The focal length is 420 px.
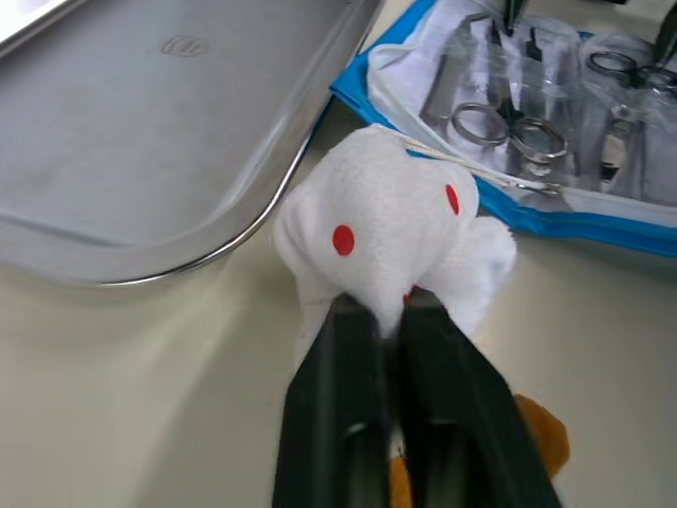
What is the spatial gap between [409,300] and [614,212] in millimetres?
102

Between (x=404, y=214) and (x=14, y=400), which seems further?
(x=14, y=400)

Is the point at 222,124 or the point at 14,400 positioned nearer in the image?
the point at 14,400

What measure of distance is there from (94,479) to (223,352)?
0.146 ft

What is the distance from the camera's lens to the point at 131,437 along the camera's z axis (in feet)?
0.368

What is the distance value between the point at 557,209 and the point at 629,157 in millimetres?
66

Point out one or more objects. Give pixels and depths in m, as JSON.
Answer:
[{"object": "white plush toy", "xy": [385, 228], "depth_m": 0.078}]

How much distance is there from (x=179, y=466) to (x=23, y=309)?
0.230ft

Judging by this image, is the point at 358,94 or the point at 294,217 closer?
the point at 294,217

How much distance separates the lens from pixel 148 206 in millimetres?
160

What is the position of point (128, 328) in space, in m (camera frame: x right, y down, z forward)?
(-0.065, 0.023, 0.128)

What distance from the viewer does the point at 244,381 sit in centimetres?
12.1

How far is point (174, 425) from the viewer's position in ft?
0.374

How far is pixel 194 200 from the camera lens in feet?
0.531

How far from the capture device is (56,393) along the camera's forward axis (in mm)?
118

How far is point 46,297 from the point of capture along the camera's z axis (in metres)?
0.129

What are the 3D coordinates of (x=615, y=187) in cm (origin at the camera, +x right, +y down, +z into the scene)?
(11.3, -2.7, 16.9)

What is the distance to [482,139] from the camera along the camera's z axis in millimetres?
163
